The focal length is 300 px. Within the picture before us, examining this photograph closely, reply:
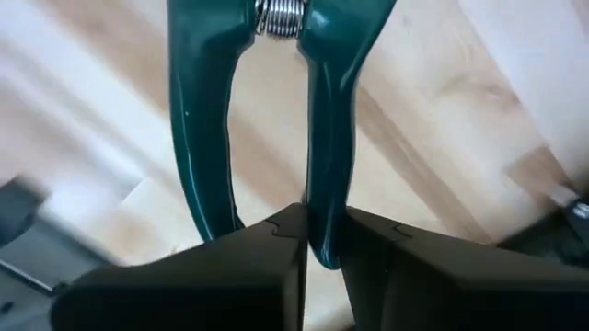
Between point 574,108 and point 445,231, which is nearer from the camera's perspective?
point 574,108

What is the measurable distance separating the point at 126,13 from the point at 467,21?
7.76 inches

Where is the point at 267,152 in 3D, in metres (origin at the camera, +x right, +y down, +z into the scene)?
(-0.019, -0.010, 0.208)

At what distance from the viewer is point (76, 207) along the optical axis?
238mm

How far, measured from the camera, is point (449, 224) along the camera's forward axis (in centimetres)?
22.6

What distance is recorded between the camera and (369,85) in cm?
18.5

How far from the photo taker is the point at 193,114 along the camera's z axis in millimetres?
86

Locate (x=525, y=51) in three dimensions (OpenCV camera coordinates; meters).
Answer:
(0.135, -0.067, 0.172)

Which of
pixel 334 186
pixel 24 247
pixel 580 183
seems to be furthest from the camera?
pixel 24 247

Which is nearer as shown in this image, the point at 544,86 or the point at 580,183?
the point at 544,86

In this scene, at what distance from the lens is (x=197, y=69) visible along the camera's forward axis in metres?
0.082

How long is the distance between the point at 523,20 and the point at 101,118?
0.881 feet

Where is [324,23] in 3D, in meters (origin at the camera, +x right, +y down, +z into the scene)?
(0.008, -0.037, 0.077)

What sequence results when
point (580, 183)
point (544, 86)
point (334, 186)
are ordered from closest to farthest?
point (334, 186), point (544, 86), point (580, 183)

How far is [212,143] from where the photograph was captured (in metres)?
0.091

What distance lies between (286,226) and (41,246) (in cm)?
29.0

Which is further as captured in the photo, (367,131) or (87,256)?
(87,256)

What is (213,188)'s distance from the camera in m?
0.095

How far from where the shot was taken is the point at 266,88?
189mm

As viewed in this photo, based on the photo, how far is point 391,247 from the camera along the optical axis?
62 millimetres

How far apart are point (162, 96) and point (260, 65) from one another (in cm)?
6.9

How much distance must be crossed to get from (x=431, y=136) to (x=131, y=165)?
21.4cm

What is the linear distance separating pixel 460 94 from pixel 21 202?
33.4 cm
